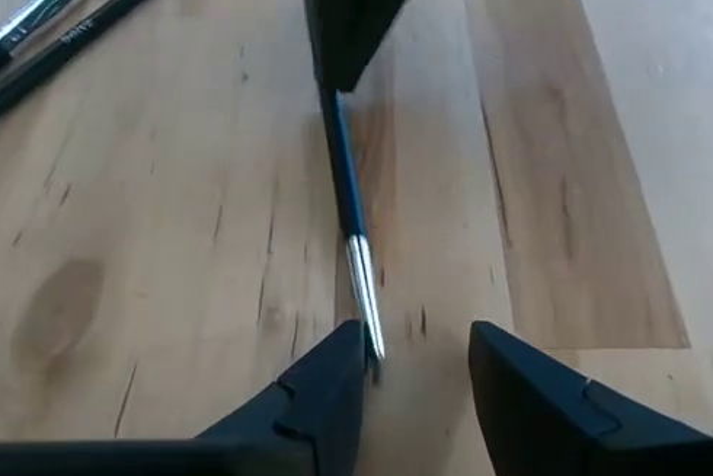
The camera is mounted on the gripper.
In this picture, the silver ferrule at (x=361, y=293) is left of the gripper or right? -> left
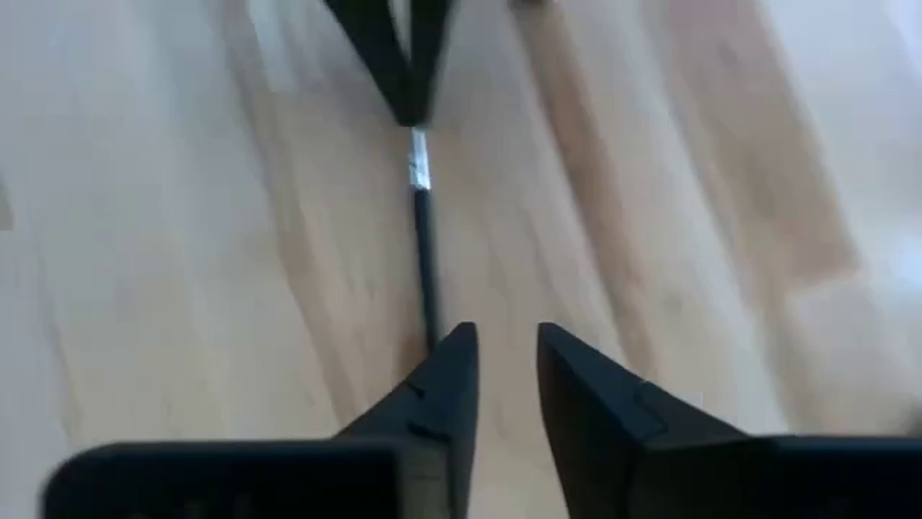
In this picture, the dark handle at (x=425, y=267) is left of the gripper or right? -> left
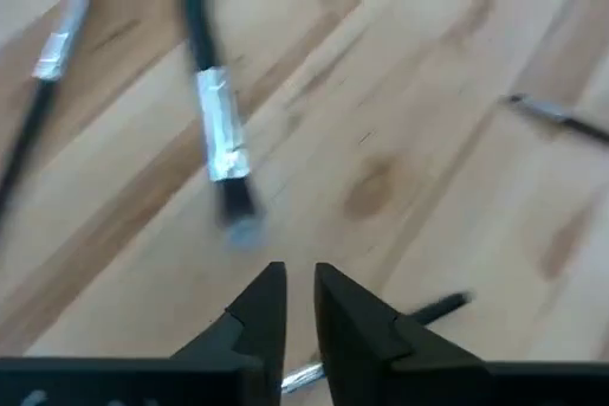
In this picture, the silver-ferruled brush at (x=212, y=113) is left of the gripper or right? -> left
